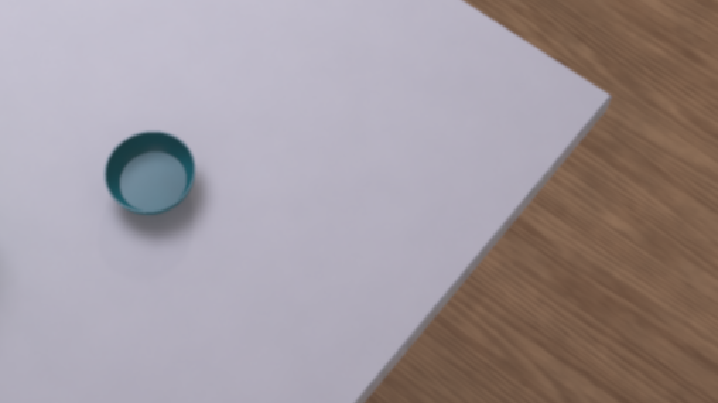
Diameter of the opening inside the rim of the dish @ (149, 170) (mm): 84 mm
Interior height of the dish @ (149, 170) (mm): 22 mm
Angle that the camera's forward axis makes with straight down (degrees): 26°
